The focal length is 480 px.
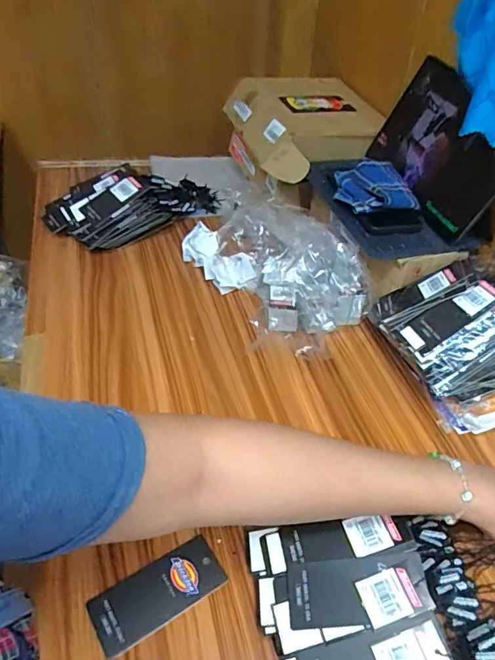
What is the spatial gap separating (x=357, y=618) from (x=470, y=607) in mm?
113

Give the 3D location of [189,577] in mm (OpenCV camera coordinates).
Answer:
(-50, 214, 411)

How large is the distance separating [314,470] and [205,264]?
0.471 metres

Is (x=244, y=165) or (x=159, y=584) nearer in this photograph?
(x=159, y=584)

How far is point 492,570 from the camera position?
0.426 metres

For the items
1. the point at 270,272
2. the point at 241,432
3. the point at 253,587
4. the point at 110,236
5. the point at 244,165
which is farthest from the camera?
the point at 244,165

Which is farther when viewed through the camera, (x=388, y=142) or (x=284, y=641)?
(x=388, y=142)

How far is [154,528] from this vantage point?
0.299 m

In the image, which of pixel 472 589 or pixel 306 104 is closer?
pixel 472 589

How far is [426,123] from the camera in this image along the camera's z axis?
70.7cm

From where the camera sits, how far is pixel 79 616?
38.9 centimetres

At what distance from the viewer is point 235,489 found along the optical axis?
310mm

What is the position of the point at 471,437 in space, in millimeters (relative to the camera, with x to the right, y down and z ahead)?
(259, 124, 547)

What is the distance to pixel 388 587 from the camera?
0.368 metres

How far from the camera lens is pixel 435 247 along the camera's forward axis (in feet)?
2.091

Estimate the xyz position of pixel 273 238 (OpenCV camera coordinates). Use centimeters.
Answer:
(3.7, -12.5, 66.8)

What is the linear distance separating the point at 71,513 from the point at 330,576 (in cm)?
23.9

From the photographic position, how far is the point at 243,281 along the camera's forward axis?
0.697m

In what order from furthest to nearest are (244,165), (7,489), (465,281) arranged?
1. (244,165)
2. (465,281)
3. (7,489)

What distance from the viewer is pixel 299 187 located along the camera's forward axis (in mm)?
819

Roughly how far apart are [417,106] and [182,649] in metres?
0.762

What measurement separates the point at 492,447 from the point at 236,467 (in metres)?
0.375

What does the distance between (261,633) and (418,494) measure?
0.565ft
